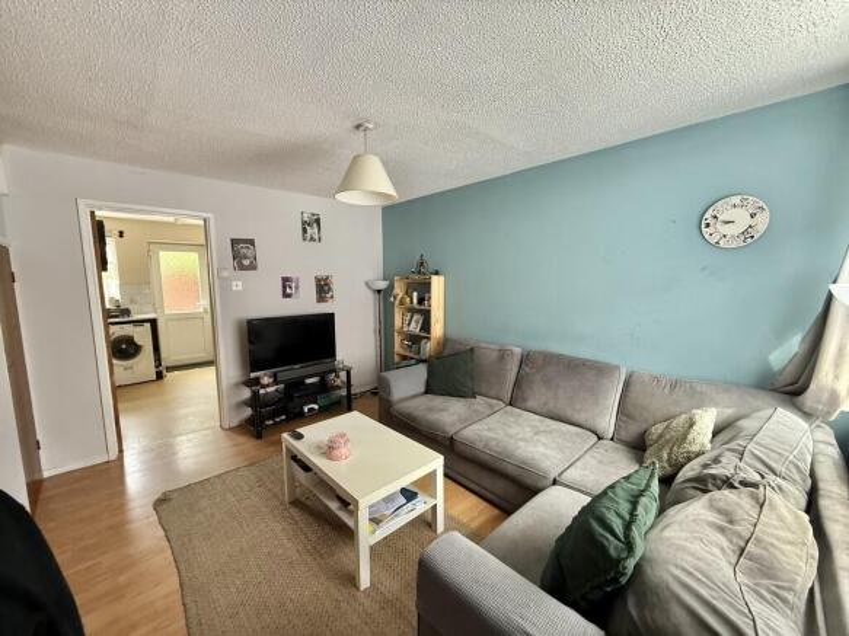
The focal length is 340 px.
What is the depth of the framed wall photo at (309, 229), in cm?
376.1
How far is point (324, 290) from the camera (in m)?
3.914
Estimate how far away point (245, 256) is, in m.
3.319
